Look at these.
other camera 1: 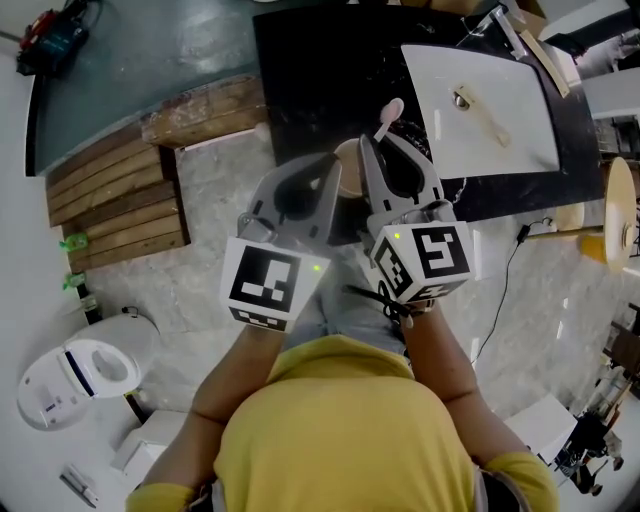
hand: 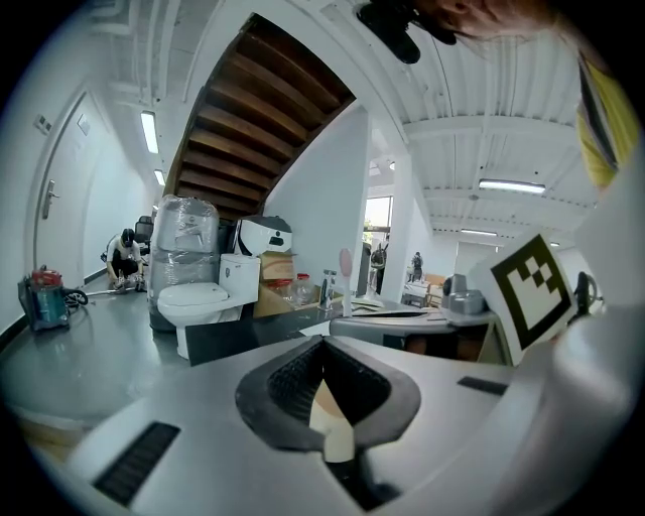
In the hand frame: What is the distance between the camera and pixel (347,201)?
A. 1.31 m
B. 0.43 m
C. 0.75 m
A. 1.31 m
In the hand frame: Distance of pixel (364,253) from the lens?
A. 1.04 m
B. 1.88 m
B. 1.88 m
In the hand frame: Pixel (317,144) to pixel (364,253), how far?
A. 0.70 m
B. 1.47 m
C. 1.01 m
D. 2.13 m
B. 1.47 m
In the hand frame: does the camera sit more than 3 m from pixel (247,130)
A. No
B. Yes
A. No
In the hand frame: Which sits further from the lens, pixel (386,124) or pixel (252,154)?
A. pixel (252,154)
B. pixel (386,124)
A. pixel (252,154)
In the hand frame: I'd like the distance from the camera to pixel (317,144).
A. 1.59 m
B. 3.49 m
A. 1.59 m
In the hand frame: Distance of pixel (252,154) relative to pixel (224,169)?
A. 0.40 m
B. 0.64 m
A. 0.40 m
